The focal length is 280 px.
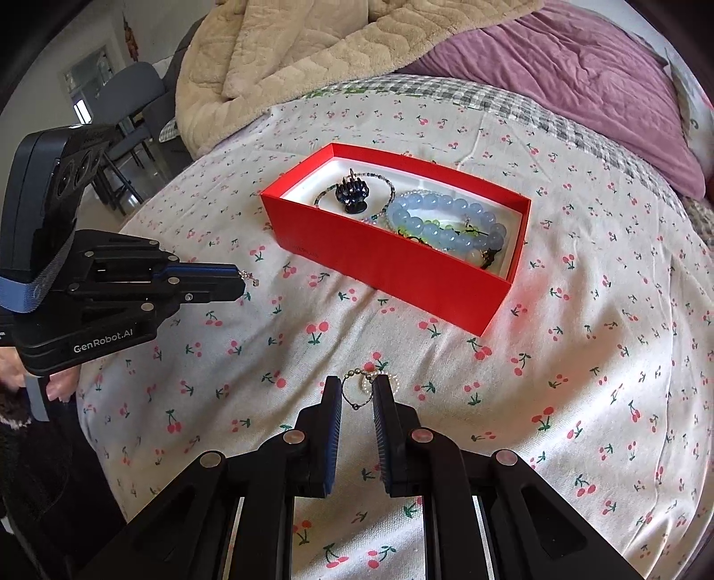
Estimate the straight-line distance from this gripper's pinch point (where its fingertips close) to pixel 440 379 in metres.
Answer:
0.05

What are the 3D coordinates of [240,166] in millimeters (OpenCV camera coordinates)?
(-172, -217, 336)

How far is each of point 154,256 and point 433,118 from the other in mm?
368

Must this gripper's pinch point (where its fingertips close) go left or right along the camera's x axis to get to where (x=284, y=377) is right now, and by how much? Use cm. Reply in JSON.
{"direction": "left", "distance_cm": 4.7}

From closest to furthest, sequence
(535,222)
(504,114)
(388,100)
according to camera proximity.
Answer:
(535,222) < (504,114) < (388,100)

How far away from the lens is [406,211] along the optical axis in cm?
16.4

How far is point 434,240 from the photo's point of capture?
0.16 m

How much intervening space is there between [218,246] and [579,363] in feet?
1.01

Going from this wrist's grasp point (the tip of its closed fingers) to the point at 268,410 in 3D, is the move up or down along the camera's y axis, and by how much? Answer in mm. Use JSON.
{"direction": "down", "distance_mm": 22}

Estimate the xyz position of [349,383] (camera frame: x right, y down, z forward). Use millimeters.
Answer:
(-5, 42, 163)

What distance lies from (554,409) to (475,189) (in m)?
0.16

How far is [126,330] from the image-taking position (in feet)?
0.30

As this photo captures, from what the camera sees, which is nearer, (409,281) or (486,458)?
(486,458)

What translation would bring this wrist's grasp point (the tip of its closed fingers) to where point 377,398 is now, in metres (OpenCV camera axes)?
(0.006, -0.006, -0.032)

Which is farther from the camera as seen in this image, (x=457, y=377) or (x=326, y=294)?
(x=326, y=294)

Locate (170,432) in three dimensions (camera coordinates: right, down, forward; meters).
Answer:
(-0.131, 0.083, 0.146)

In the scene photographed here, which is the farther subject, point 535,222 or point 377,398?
point 535,222

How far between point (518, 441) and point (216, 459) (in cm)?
13.1

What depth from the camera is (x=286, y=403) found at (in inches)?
6.14

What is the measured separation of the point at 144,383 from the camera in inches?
6.43

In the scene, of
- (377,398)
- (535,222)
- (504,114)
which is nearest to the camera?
(377,398)

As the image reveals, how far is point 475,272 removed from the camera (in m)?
0.13

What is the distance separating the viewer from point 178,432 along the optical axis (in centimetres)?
14.7

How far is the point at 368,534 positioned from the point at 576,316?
0.632ft

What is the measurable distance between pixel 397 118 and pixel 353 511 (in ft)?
1.43

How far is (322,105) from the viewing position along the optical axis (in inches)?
14.56

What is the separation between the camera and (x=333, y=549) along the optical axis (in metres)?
0.10
